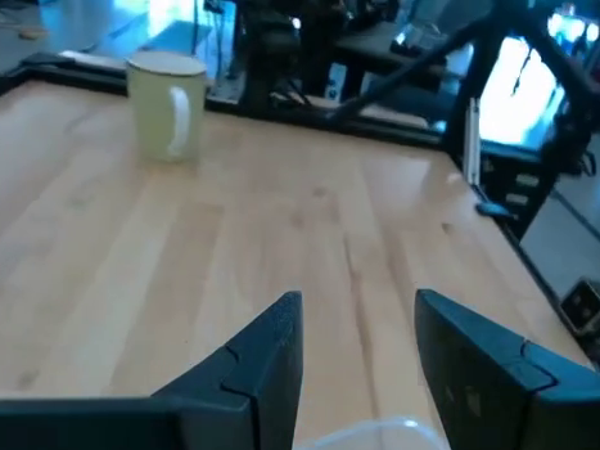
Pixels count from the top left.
**Could you estimate how far point <323, 396> is from the camera (inches)? No need to be exact. Say it as you would aloud.**
Twelve inches.

**Give me the range from the camera to point <18, 261>. Report lengths in inches. No need to be exact. Say it as you would aloud.**
Fourteen inches.

**Please report the distance between the lens and point <485, 424>. Report lengths in inches. No need to be exact. Say it as you would aloud.**
Three inches.

**Work out which of point <501, 45> and point <53, 289> is closer to the camera.**
Point <53, 289>.

**In this picture, how far from the camera is point <411, 120> (inches)? No need to be exact. Say it as you would aloud.**
Thirty-four inches.

**Measure point <411, 120> to point <53, 289>, straight line. Report lengths in inches. No need to be exact. Say it as you would aloud.**
Twenty-nine inches.

